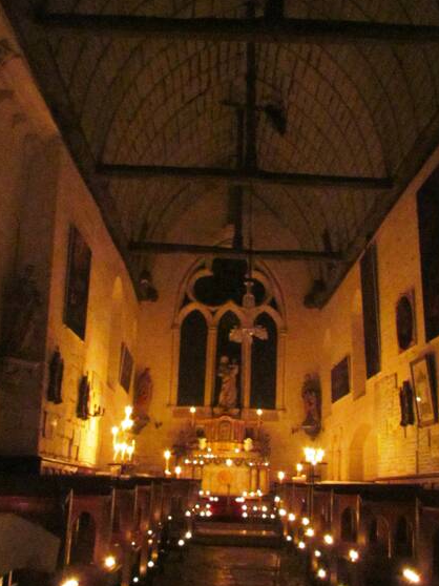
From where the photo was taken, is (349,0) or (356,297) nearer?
(349,0)

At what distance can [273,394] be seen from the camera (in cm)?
1924

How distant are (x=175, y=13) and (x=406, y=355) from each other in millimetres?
7357

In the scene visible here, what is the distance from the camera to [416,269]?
10.5 meters

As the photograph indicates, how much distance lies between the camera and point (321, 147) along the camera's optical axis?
15023 millimetres

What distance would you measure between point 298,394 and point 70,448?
9.99 metres

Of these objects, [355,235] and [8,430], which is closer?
[8,430]

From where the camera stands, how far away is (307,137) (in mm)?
15467

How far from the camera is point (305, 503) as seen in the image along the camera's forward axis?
315 inches

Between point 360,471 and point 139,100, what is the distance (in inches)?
377

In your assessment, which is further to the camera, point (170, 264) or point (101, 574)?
point (170, 264)

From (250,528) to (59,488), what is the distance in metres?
8.54

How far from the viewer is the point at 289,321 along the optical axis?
780 inches

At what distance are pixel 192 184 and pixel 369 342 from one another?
28.7 ft

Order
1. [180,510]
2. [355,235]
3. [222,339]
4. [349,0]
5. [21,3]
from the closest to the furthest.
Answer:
1. [21,3]
2. [180,510]
3. [349,0]
4. [355,235]
5. [222,339]

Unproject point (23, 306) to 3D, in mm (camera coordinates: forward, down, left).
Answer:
(8104, 170, 2487)

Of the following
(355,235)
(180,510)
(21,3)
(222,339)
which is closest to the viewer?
(21,3)

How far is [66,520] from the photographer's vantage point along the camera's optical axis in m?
3.01

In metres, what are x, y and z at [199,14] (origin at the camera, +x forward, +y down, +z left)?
(12.20, -5.31, 0.38)

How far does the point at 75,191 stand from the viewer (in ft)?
34.3

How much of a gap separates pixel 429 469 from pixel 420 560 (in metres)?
6.16

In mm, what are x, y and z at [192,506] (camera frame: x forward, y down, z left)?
(10576, 3617, 452)

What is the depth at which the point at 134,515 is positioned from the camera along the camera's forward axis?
485cm
